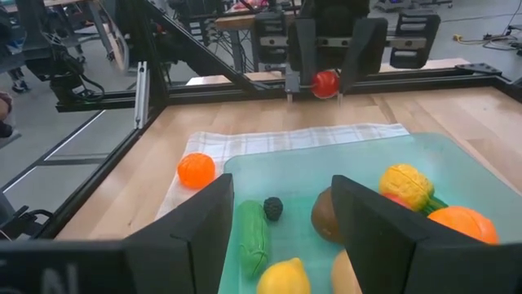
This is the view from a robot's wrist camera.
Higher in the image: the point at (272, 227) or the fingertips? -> The fingertips
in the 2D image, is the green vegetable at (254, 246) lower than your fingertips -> Yep
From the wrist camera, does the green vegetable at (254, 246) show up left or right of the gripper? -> Left
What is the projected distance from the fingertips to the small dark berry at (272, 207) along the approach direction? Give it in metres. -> Approx. 0.163 metres
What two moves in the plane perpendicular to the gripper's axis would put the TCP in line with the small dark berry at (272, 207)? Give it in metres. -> 0.004 metres right; 0.117 metres down
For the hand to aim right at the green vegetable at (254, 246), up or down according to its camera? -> Down
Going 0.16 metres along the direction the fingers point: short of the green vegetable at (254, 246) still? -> Nope
